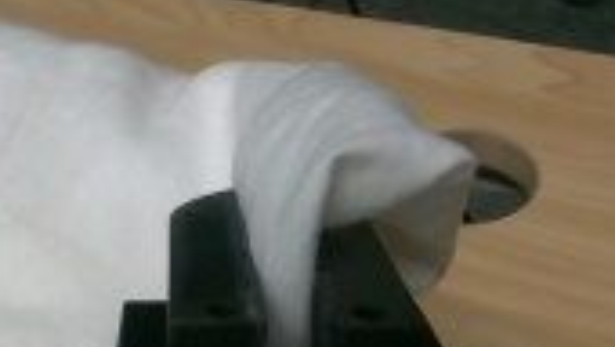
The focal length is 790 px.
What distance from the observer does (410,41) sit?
1.198 feet

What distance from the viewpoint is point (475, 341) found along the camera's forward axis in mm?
244

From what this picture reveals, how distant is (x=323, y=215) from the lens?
9.8 centimetres

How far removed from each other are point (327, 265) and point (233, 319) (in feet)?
0.052

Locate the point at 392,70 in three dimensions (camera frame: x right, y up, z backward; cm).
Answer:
(3.5, 4.4, -35.0)

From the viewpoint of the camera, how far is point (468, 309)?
25.4 cm

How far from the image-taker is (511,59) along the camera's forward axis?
348mm

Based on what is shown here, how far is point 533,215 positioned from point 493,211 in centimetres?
1.8

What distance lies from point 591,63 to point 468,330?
144 mm

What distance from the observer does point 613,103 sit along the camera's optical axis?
32.0 centimetres

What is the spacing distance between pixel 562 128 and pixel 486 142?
0.027m

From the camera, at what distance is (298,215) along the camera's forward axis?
0.097 metres

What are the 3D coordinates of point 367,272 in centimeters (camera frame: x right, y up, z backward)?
(0.6, -1.1, -8.9)

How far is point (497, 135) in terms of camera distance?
0.313 meters

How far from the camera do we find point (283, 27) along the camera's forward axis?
0.386m

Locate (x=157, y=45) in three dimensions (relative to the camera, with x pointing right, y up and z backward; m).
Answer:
(-0.075, 0.064, -0.389)
